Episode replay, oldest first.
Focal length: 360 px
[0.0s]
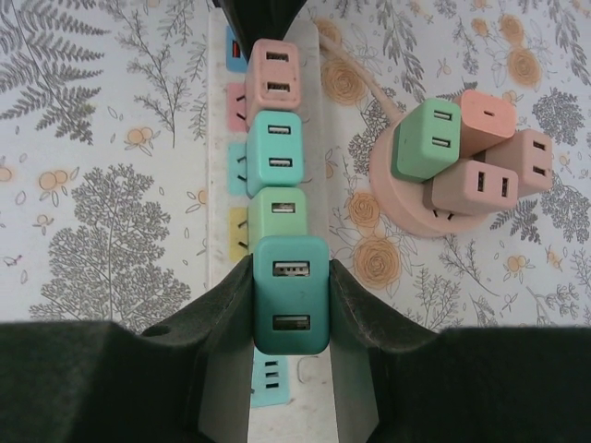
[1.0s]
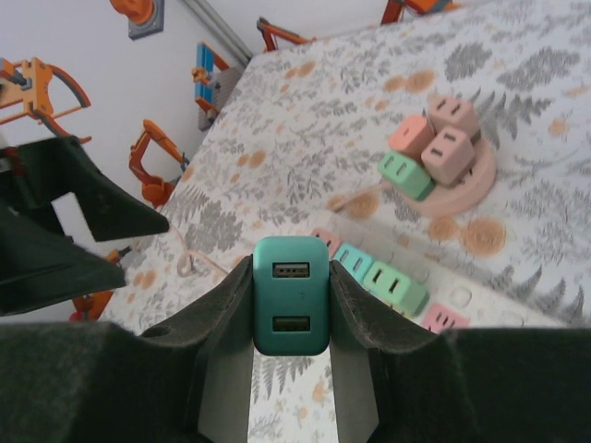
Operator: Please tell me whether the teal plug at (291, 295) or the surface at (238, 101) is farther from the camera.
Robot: surface at (238, 101)
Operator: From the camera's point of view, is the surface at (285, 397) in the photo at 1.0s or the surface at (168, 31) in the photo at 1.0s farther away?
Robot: surface at (168, 31) in the photo at 1.0s
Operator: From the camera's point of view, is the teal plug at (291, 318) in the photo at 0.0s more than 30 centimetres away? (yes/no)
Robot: No
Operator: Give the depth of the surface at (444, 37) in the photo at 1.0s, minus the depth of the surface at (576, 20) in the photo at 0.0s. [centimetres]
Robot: 12.1
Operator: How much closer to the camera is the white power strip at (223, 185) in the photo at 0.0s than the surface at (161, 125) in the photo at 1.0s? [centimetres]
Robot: 59.8
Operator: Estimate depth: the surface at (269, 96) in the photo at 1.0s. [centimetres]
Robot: 72.8
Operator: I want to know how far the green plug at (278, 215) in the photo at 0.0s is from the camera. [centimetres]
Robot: 18.3
